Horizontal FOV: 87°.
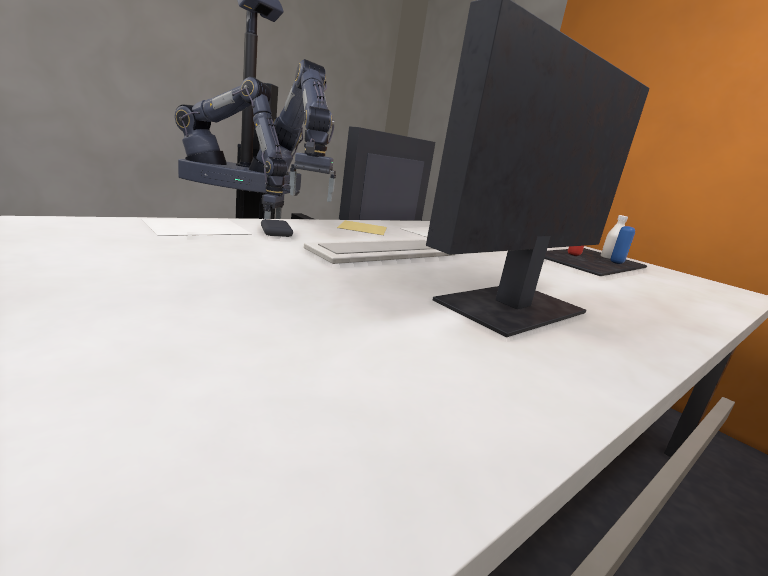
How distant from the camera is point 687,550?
1271 millimetres

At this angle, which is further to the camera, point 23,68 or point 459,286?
point 23,68

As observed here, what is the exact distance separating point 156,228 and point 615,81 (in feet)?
3.891

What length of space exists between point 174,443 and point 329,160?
39.02 inches

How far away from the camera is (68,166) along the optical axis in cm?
305.9

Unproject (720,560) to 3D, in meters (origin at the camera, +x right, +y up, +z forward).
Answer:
(1.046, -0.847, 1.254)

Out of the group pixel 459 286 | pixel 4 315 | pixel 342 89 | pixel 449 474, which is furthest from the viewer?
pixel 342 89

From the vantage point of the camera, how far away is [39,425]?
1.290 ft

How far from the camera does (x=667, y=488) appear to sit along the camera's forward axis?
102.7cm

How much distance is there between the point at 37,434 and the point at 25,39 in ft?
11.784

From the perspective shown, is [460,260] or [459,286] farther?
[460,260]

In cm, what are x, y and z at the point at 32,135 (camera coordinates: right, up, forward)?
(-250.8, 108.8, 287.7)

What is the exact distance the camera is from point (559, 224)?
0.894m

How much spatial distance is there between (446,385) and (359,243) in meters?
0.740

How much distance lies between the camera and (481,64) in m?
0.603

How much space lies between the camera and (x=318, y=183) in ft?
14.587

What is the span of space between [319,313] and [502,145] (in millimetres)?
434

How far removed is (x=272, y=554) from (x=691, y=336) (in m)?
1.024

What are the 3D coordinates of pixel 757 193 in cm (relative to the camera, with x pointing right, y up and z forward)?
(164.4, 41.6, 177.5)

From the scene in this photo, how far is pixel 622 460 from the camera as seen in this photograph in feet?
5.393

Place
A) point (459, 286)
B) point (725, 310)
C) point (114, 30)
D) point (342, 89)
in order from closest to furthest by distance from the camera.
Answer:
point (459, 286) → point (725, 310) → point (114, 30) → point (342, 89)

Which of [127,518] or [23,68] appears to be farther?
[23,68]

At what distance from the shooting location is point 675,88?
1961 millimetres
